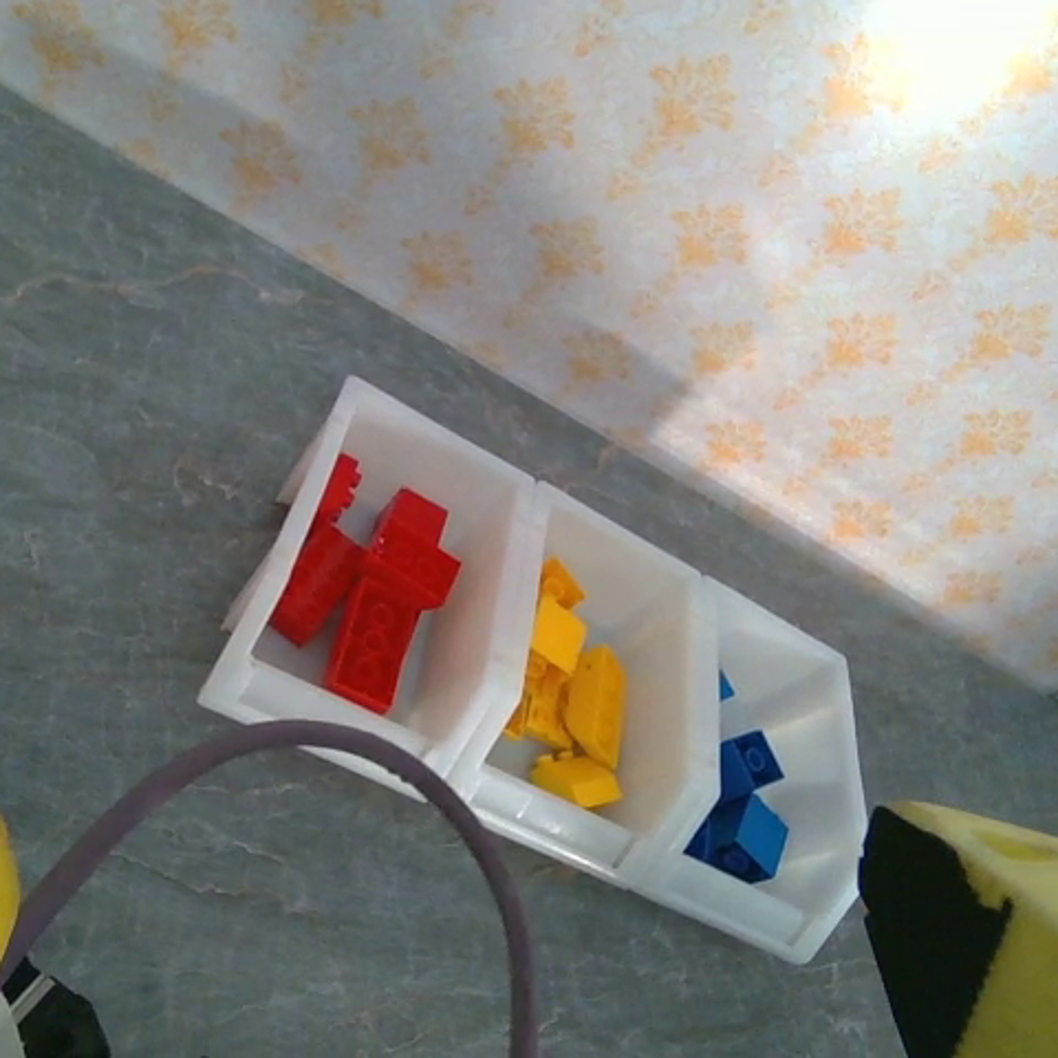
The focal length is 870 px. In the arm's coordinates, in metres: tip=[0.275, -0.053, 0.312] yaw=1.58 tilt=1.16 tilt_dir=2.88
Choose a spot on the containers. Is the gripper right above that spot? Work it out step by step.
Containers: pixel (457, 763)
Going straight down, the gripper lands at: (36, 1043)
Offset right in the picture: about 0.161 m
Offset up in the picture: about 0.124 m
Picture right, in the arm's axes = (cos(yaw), sin(yaw)) = (cos(1.58), sin(1.58)) = (-0.009, 1.000)
Picture up, in the arm's axes = (-sin(yaw), cos(yaw)) = (-1.000, -0.009)
Move = offset right * picture right + offset up * picture up = 0.161 * (-0.009, 1.000) + 0.124 * (-1.000, -0.009) = (-0.125, 0.160) m
Target = tip + move = (0.275, -0.053) + (-0.125, 0.160) = (0.150, 0.107) m
Distance to move = sqrt((-0.125)^2 + 0.160^2) = 0.203 m
Lined up (within 0.02 m)? 0.203 >= 0.02, so no
